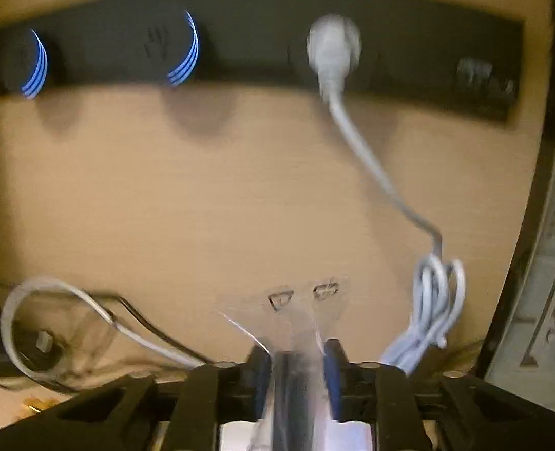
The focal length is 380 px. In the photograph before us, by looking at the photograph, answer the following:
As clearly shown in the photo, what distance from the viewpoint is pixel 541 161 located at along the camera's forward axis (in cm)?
17.8

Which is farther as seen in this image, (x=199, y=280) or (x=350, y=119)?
(x=199, y=280)

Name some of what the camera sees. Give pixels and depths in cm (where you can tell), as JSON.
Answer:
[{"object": "black socket strip", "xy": [254, 44], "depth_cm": 25.5}, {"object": "coiled white cable", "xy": [437, 301]}, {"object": "white plug", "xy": [333, 44], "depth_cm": 20.0}]

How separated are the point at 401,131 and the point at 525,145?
0.103 metres

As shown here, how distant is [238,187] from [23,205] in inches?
9.89

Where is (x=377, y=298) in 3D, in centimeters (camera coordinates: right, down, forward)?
(8.5, 6.1, 31.1)

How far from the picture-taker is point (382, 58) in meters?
0.241

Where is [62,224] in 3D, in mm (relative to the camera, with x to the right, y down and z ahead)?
(-221, -5, 349)

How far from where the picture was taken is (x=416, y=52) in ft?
0.772

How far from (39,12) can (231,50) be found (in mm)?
218

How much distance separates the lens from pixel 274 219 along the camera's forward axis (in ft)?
1.012

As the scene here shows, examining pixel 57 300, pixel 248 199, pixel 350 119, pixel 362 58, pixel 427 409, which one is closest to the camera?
pixel 427 409

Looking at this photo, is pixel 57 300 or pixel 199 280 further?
pixel 57 300

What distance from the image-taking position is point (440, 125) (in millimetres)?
262

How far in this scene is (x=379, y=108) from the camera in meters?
0.268

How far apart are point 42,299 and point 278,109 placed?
34.2 centimetres

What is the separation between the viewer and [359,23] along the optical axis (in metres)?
0.237

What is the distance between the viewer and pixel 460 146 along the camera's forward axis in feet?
0.865
